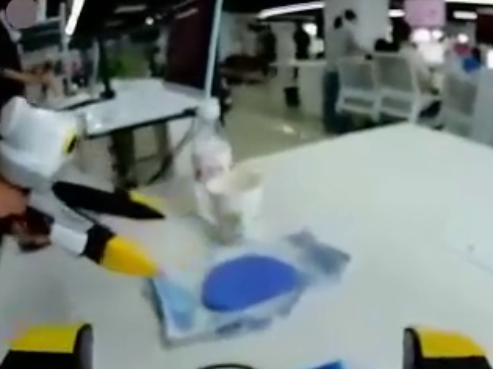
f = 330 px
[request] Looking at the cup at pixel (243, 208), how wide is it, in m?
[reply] 0.062 m
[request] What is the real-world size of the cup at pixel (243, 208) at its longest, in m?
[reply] 0.096 m
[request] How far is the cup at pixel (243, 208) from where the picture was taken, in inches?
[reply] 16.4 in
